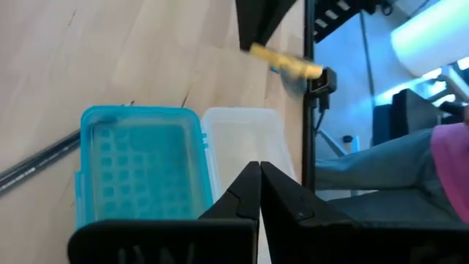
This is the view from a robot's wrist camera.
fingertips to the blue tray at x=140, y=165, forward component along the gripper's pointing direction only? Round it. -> 16 cm
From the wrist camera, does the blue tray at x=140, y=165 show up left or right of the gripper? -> Left
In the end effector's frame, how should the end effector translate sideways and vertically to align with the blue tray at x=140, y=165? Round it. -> Left: 13 cm, down: 8 cm
